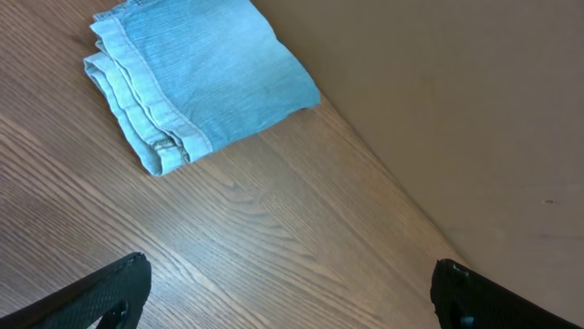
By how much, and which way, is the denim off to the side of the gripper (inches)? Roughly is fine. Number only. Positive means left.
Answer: 5
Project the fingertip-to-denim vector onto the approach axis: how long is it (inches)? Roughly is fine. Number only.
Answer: 13
